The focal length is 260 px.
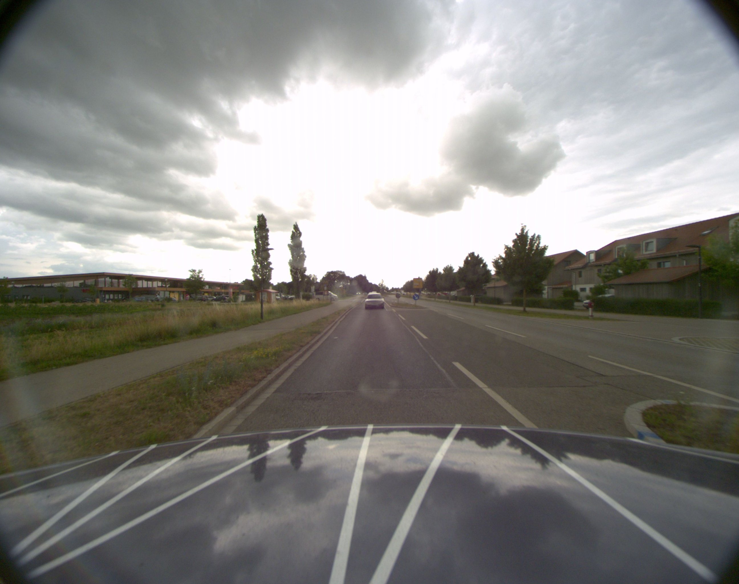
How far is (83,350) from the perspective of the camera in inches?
261

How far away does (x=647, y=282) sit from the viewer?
62.8 feet

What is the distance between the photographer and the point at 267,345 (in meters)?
7.80

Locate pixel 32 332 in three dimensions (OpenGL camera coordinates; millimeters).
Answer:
(-17505, -1922, -13409)

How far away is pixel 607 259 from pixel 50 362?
54.5 m

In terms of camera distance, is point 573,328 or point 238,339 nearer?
point 238,339

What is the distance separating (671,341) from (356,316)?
1443 centimetres

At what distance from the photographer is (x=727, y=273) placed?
15.9m

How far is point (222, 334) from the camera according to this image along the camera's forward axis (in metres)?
10.8

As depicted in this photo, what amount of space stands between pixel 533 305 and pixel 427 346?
1137 inches

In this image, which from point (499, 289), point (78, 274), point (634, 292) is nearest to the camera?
point (634, 292)

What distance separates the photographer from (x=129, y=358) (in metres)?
6.92

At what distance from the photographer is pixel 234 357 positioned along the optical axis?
20.8ft

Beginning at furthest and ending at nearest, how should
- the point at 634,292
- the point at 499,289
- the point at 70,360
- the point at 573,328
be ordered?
the point at 499,289 → the point at 634,292 → the point at 573,328 → the point at 70,360

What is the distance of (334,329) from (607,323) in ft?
48.7

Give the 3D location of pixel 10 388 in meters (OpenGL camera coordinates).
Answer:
(-6.65, -1.72, -4.78)

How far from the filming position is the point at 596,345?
7916mm

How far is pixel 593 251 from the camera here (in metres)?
41.6

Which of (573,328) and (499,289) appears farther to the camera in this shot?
(499,289)

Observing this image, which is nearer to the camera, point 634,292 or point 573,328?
point 573,328

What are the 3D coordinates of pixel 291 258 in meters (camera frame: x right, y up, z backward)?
(-15.61, 7.18, -50.75)

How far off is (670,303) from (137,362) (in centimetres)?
2646

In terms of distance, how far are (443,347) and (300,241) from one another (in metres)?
48.3
